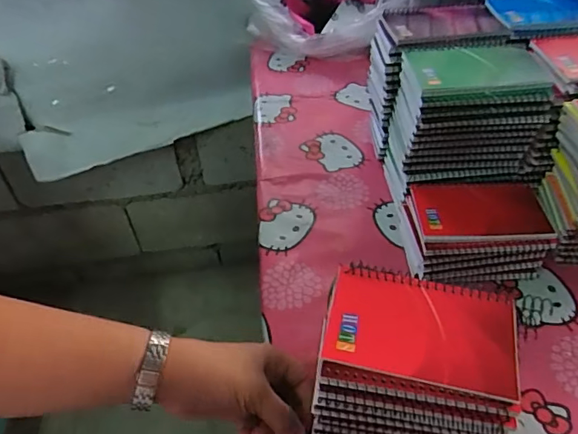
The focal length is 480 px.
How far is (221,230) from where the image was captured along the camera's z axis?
4.335 feet

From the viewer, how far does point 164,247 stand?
1351 millimetres

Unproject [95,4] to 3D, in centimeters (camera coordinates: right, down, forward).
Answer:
(-37.2, -40.8, 92.2)

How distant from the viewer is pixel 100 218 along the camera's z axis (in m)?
1.249

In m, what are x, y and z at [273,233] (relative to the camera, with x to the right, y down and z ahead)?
(-0.018, 0.020, 0.574)

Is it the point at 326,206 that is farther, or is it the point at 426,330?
the point at 326,206

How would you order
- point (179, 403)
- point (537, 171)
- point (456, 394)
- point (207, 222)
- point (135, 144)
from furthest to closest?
point (207, 222) > point (135, 144) > point (537, 171) > point (179, 403) > point (456, 394)

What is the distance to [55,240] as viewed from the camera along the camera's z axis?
1275 millimetres

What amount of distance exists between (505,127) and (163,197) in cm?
90.5

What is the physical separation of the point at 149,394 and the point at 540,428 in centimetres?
32.7

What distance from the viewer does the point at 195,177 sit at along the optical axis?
1193mm

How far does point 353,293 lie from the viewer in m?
0.369

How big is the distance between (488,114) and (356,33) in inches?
15.49

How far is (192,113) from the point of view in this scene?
1.064 meters

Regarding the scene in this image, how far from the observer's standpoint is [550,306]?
488 mm

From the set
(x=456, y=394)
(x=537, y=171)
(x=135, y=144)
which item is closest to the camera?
(x=456, y=394)

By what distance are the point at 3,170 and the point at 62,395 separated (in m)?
0.894

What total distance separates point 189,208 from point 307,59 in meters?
0.570

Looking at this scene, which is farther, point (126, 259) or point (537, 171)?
point (126, 259)

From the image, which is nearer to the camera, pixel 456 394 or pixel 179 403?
pixel 456 394

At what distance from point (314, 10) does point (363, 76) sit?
0.208 metres

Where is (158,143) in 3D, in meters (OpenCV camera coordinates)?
(-0.292, -0.165, 1.076)

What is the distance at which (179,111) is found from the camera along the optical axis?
1058mm
